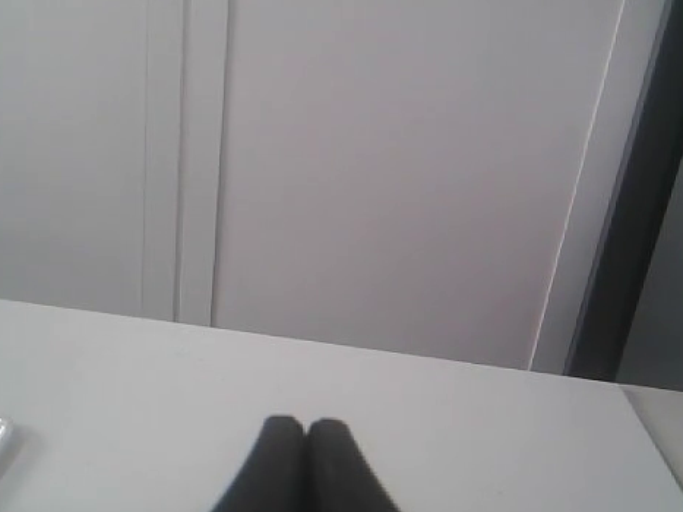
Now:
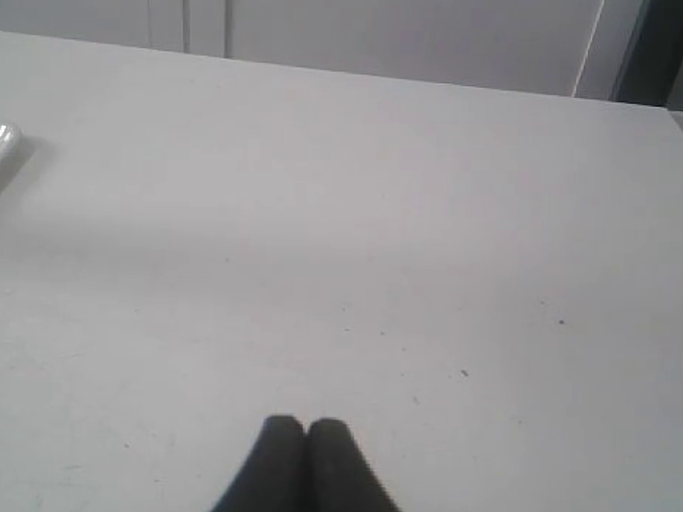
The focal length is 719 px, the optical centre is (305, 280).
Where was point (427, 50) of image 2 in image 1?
[398, 289]
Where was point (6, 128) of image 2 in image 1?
[1, 421]
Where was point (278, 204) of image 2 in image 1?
hidden
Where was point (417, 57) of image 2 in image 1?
[389, 295]
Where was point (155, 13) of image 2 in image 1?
[148, 253]
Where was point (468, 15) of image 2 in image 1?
[434, 261]
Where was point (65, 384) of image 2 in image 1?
out of view
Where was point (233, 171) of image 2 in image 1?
[211, 463]
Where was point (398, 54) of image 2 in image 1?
[371, 292]
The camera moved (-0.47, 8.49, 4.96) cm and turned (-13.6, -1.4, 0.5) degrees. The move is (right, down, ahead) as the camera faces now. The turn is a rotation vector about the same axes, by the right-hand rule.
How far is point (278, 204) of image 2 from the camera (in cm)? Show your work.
Match in image 1: hidden, so can't triangulate
Depth by eye ≈ 49.1 cm
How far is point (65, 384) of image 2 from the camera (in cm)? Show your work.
Match in image 1: out of view, so can't triangulate
Depth by eye ≈ 34.4 cm
